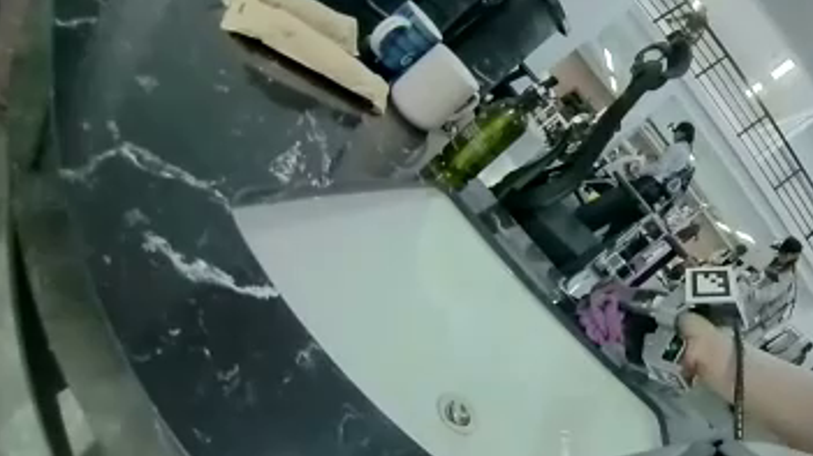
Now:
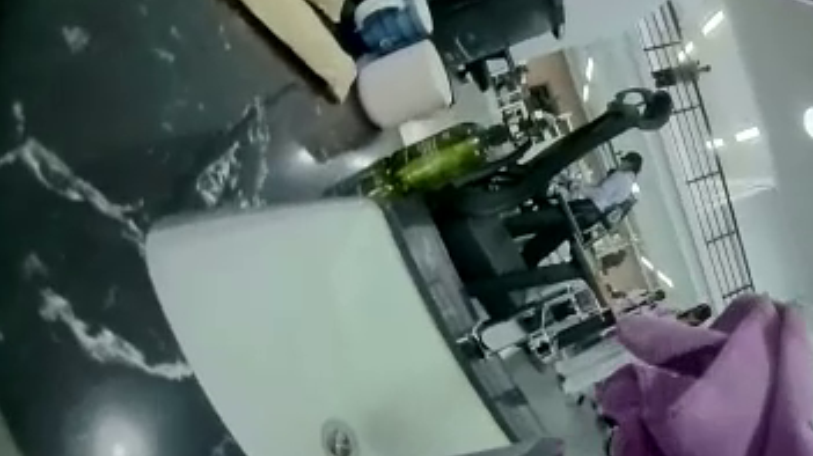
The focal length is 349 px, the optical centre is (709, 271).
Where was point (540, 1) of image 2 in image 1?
[535, 2]
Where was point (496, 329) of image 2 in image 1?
[579, 276]
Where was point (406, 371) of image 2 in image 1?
[498, 315]
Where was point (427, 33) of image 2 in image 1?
[438, 39]
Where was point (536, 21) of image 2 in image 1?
[539, 25]
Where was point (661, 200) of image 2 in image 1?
[718, 161]
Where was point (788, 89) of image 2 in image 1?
[808, 9]
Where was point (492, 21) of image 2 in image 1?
[499, 39]
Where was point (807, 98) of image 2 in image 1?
out of view
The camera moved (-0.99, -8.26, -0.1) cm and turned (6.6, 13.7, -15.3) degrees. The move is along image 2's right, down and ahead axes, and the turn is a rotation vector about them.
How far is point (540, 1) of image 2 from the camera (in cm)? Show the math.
Match in image 1: (535, 2)
Lens distortion: too large to triangulate
Estimated depth: about 130.5 cm
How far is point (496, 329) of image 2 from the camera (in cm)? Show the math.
Match in image 1: (579, 276)
Lens distortion: too large to triangulate
Estimated depth: about 42.4 cm
